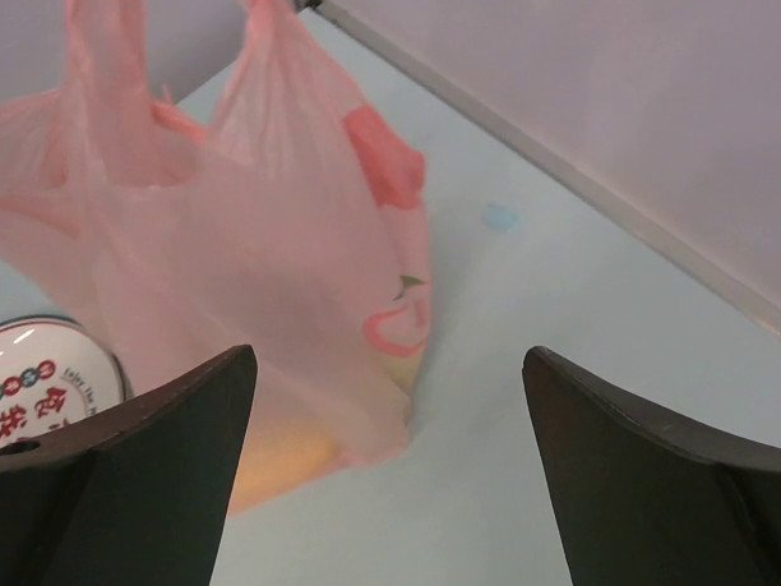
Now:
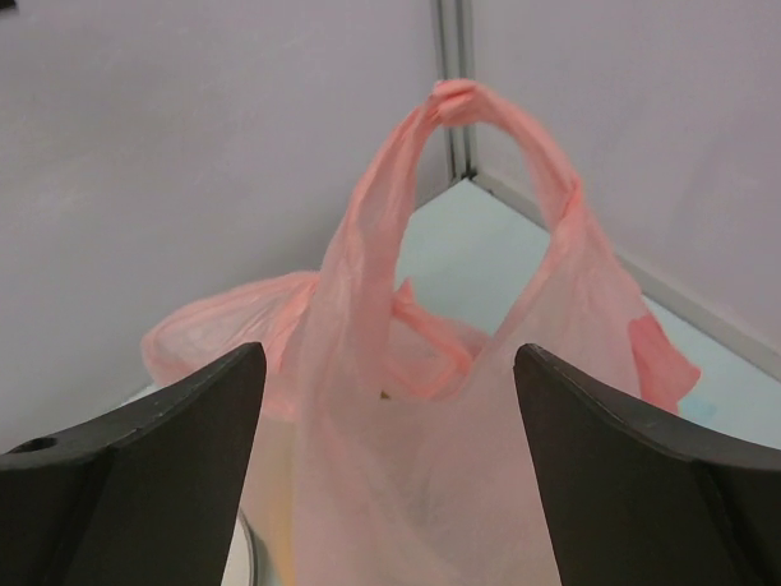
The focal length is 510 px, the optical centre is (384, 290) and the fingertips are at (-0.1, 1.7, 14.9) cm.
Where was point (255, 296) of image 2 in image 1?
[23, 109]
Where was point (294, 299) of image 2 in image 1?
[57, 110]
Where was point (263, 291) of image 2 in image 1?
[30, 104]
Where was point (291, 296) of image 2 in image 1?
[55, 107]
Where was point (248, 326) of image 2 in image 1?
[24, 137]
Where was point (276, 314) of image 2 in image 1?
[46, 126]
